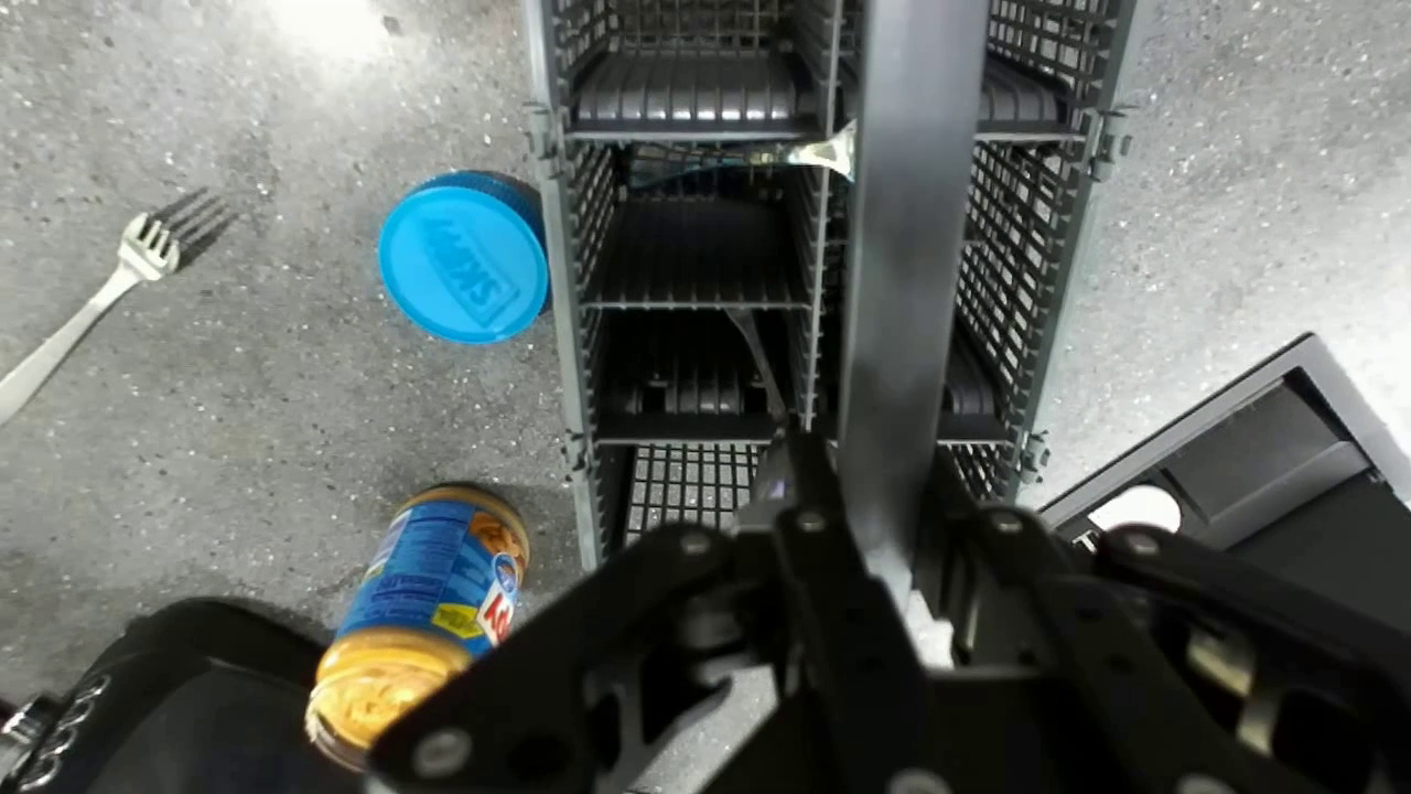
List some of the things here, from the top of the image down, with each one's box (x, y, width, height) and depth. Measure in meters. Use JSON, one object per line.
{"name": "blue Skippy lid jar", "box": [377, 171, 172, 173], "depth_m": 0.336}
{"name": "silver fork", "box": [0, 213, 181, 212], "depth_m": 0.349}

